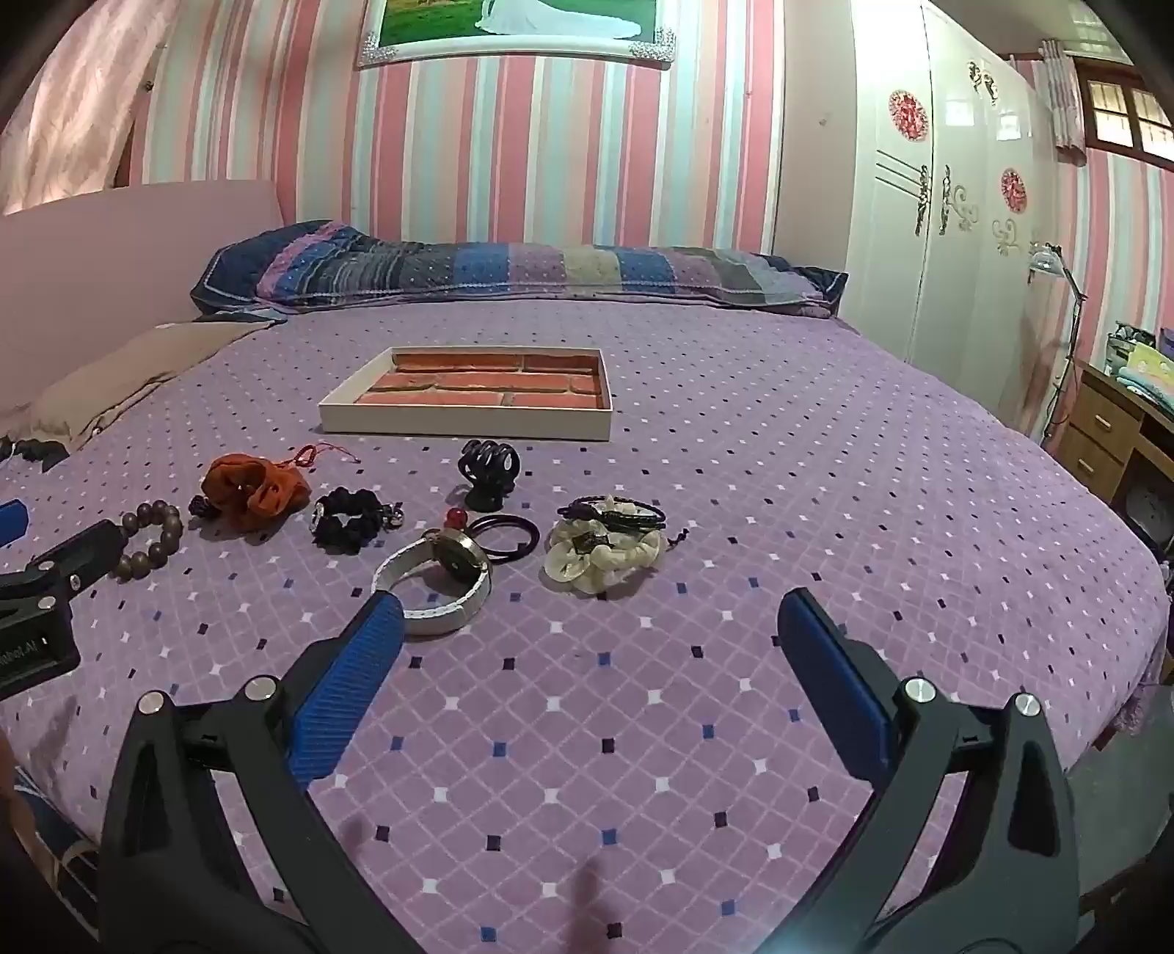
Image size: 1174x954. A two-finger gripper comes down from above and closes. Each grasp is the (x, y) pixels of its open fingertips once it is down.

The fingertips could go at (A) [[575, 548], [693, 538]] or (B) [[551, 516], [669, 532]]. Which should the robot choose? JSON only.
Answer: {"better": "B", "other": "slips"}

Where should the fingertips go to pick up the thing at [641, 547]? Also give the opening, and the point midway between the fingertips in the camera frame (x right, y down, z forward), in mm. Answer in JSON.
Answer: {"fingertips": [[551, 518], [666, 554]], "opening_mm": 90, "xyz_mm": [15, 50, 325]}

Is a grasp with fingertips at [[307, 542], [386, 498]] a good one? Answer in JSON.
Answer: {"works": true}

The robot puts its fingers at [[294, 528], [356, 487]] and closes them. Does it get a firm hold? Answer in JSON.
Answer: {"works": false, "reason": "slips"}

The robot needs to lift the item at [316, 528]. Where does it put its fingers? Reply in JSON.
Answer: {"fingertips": [[316, 552], [378, 493]]}

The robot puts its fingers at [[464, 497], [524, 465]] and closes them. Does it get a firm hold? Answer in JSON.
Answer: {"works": true}

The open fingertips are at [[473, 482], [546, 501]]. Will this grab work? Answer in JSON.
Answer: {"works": false, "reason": "finger_hits_object"}

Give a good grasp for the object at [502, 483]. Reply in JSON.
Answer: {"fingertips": [[448, 481], [532, 476]]}

